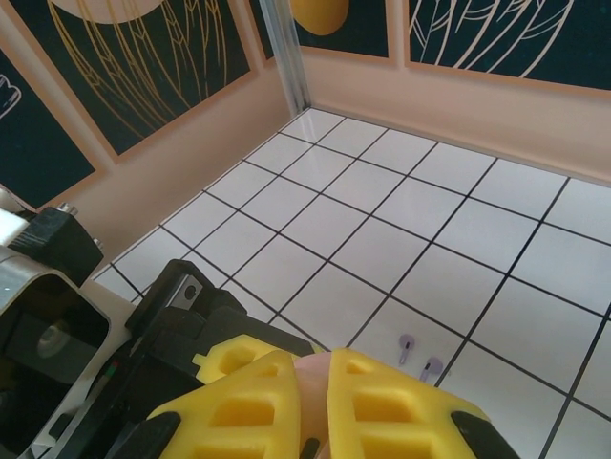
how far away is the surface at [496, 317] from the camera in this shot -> about 41.4 centimeters
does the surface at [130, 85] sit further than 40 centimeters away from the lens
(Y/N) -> Y
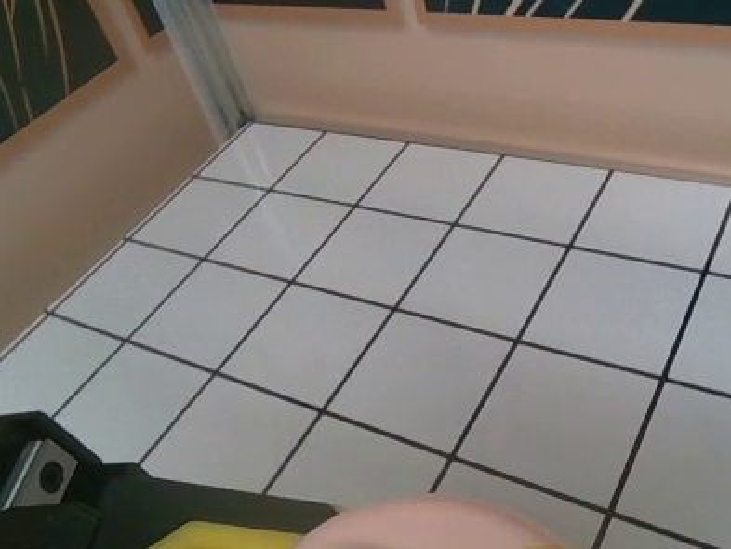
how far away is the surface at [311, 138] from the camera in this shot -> about 76.6 centimeters
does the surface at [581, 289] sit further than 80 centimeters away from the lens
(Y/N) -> N
